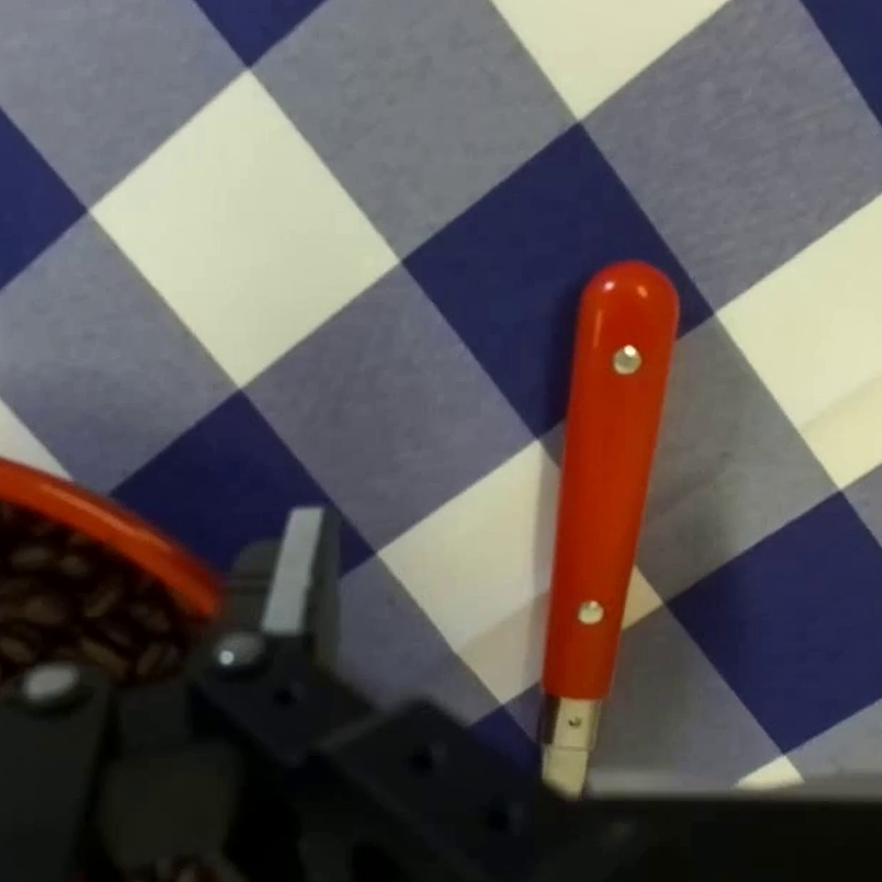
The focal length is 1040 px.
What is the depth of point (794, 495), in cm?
20.8
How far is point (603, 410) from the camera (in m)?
0.19
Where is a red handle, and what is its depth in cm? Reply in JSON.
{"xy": [631, 304], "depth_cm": 18.9}
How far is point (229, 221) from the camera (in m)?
0.20
